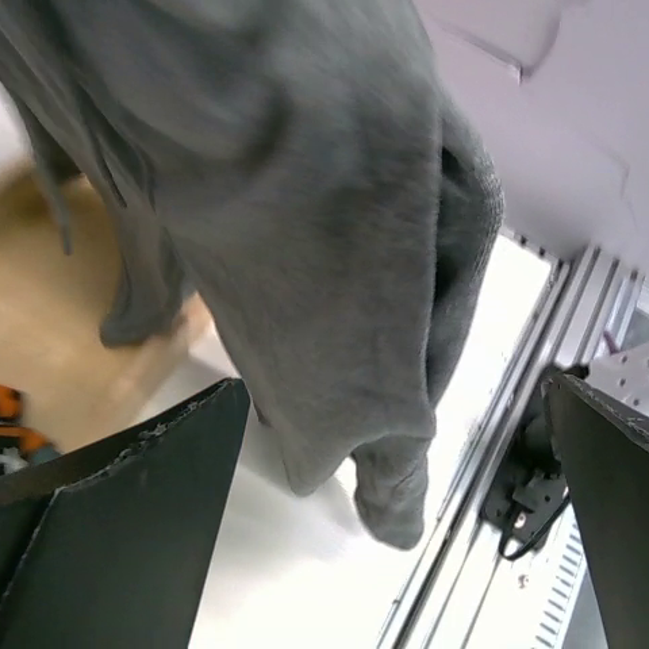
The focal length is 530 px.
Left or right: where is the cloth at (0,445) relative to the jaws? left
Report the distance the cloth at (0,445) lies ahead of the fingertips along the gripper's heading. 7.3 centimetres
